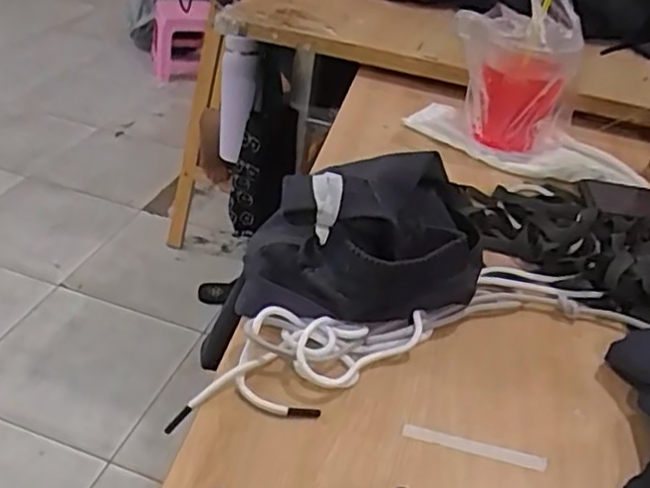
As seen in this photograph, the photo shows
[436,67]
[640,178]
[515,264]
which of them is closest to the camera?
[515,264]

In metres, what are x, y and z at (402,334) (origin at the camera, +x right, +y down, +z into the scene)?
(0.063, 0.073, 0.563)

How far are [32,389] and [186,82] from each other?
1.60 m

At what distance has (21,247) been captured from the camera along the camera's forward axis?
1827mm

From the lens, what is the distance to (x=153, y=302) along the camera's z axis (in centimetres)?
172.6

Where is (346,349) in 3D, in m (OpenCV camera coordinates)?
(0.017, 0.083, 0.545)

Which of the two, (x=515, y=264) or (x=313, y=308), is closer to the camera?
(x=313, y=308)

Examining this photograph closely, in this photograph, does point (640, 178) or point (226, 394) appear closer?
point (226, 394)

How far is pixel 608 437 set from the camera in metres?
0.51

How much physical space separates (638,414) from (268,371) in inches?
11.00

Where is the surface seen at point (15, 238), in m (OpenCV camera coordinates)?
(-0.842, -0.015, 1.843)

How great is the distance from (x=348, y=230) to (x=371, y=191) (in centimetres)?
3.7

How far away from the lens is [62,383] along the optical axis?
57.71 inches

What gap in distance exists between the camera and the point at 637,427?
1.731 feet

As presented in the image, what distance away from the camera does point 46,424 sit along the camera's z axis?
1383 mm

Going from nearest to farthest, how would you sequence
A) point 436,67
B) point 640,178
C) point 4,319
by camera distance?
point 640,178 → point 436,67 → point 4,319

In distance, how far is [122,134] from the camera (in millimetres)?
2492

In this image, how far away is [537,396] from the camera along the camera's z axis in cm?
53.2

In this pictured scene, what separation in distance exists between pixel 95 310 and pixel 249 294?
1.23 m

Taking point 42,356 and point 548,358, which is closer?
point 548,358

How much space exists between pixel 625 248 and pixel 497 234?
120mm

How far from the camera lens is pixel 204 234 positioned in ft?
6.67

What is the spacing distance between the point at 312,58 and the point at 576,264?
0.62 meters
